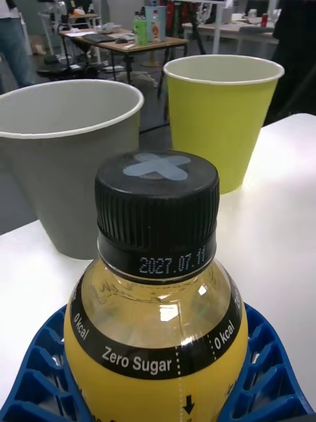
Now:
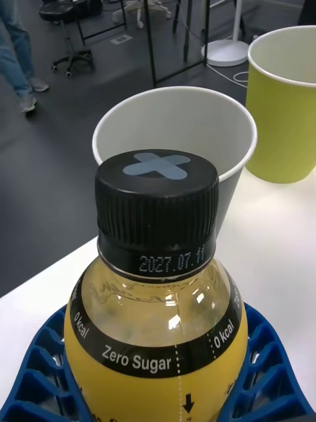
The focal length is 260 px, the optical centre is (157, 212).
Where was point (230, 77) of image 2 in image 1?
hidden
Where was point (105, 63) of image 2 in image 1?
hidden
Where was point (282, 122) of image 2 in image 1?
[194, 122]
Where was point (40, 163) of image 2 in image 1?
[11, 197]
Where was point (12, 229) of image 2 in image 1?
out of view
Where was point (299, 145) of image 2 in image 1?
[214, 148]
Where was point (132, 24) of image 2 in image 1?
hidden
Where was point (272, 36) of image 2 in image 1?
[192, 58]
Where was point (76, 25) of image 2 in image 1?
hidden
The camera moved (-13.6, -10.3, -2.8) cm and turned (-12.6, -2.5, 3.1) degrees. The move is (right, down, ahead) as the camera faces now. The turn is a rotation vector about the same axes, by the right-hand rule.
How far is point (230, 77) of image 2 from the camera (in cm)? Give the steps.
Same point in image 1: hidden, so can't triangulate
Depth ≈ 223.5 cm
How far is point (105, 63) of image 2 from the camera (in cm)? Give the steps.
Same point in image 1: hidden, so can't triangulate
Depth ≈ 264.6 cm
